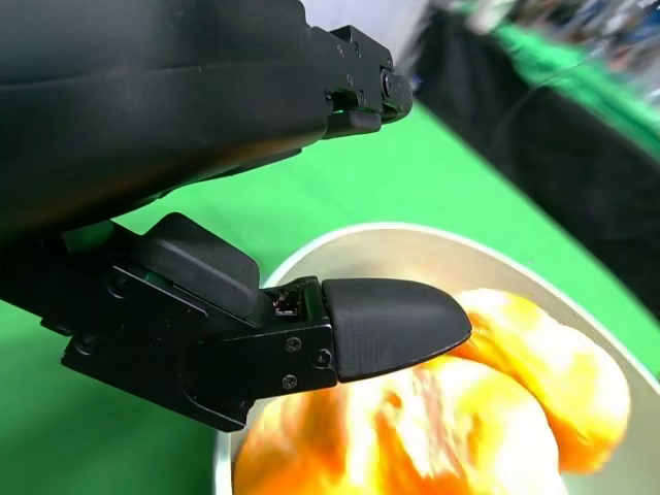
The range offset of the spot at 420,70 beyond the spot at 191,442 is 71 centimetres.
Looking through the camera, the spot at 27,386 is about 16 centimetres away.
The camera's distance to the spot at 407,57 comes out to 89 centimetres.
